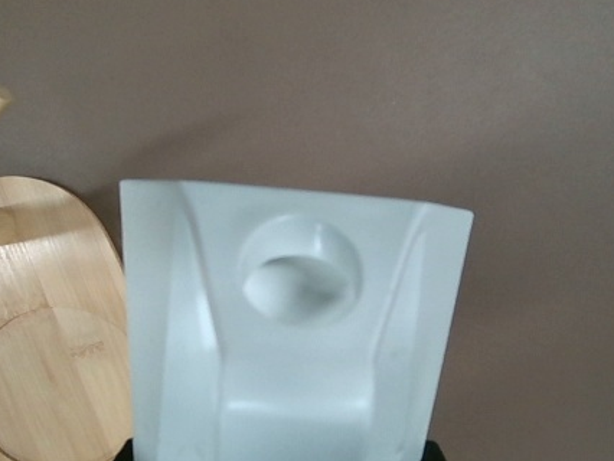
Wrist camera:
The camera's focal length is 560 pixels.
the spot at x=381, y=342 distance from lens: 11 centimetres
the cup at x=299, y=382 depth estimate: 10 centimetres
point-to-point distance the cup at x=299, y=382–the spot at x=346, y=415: 1 centimetre
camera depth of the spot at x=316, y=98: 41 centimetres
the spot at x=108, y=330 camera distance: 39 centimetres
